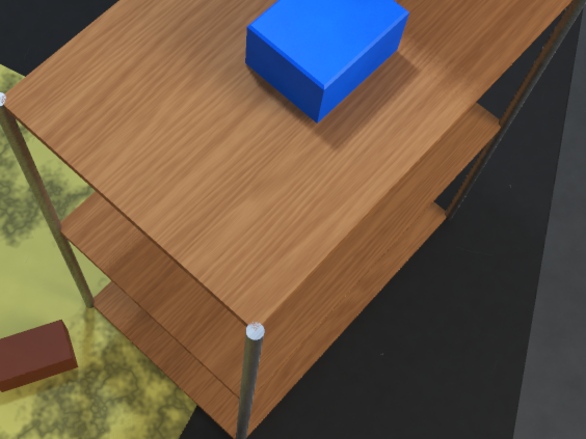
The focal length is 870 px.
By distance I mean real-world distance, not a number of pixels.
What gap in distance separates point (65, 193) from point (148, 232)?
1.293 ft

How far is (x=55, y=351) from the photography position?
0.69m

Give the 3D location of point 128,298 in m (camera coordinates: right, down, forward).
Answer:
(-0.140, 0.067, 0.736)

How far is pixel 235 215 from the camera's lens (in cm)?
41.4

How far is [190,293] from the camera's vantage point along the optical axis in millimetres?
570

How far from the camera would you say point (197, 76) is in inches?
17.41

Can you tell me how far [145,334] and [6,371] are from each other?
0.376 feet

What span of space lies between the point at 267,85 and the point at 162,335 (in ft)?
1.12

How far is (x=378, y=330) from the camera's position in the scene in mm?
751

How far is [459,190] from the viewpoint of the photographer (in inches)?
29.17

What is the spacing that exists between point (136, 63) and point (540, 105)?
520mm

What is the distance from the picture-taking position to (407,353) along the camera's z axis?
745 millimetres

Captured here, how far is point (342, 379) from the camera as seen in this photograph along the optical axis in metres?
0.73

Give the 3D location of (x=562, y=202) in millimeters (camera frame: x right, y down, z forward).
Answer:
(532, -33, 1750)

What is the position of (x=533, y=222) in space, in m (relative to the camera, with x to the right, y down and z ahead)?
(0.218, 0.003, 0.802)

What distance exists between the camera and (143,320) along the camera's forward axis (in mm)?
730
